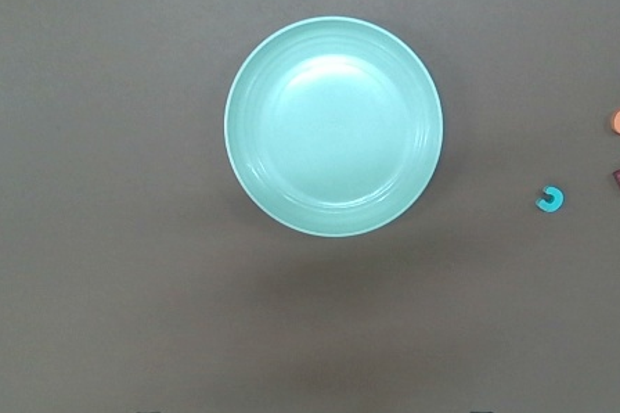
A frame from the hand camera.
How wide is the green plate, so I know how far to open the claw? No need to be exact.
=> I'd estimate 20 centimeters.
